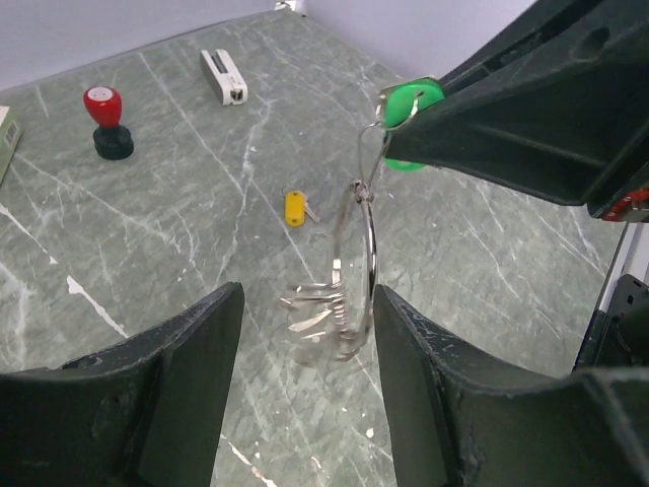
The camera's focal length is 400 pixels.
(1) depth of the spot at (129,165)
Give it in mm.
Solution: 455 millimeters
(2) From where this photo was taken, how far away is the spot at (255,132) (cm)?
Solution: 53.2 centimeters
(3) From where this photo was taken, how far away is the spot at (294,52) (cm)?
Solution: 67.2 centimeters
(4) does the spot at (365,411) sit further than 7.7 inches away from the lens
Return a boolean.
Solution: true
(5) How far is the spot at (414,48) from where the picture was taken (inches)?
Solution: 28.0 inches
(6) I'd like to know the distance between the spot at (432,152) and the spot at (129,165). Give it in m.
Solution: 0.402 meters
